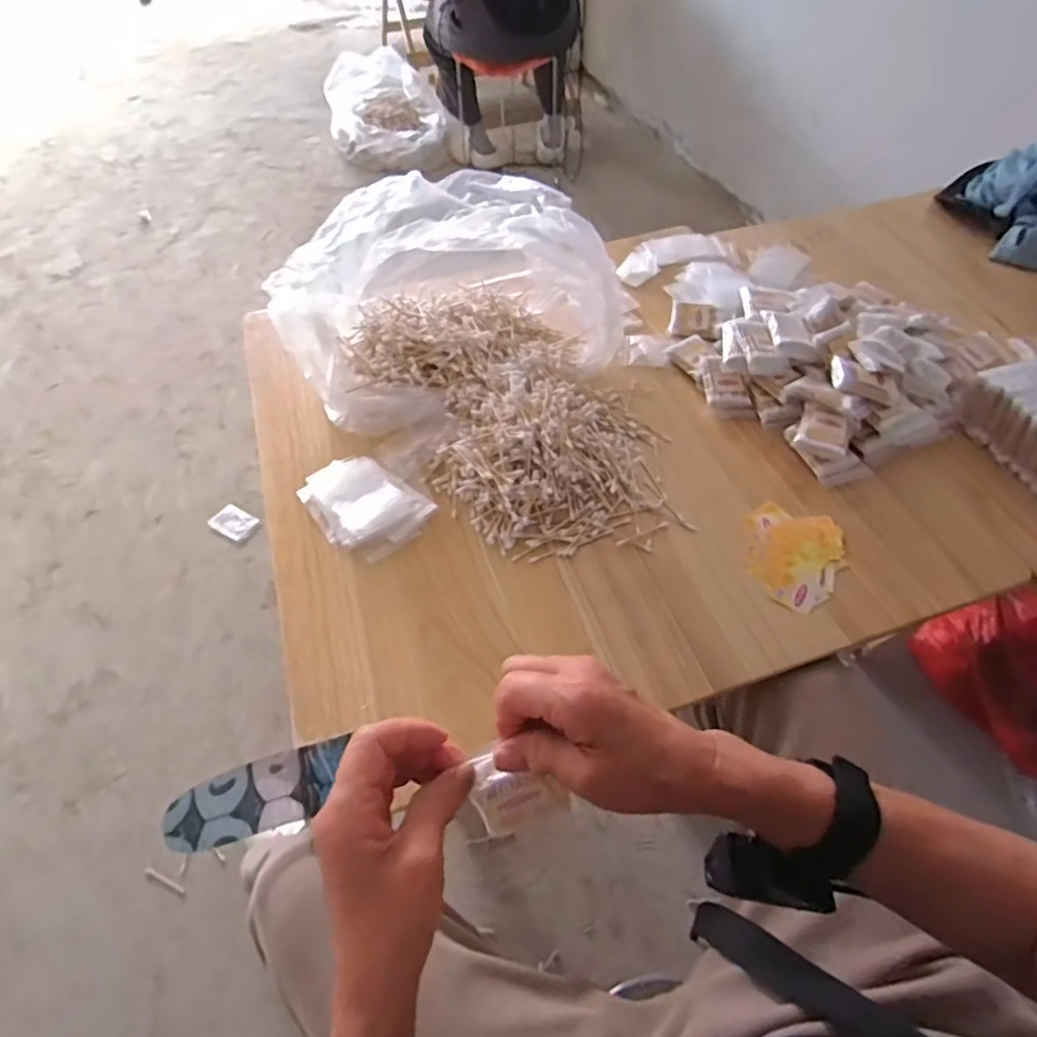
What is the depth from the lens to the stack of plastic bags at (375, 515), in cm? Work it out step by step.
Edge pixels: (312, 474), (408, 541)
Actual size across the line of sight ~ 13.8 cm
Size in the image = sqrt((408 - 312)**2 + (541 - 474)**2) = 117 px
Focal length ~ 620 px
Depth = focal length * actual size / size in the image = 620 * 13.8 / 117 = 73.1 cm
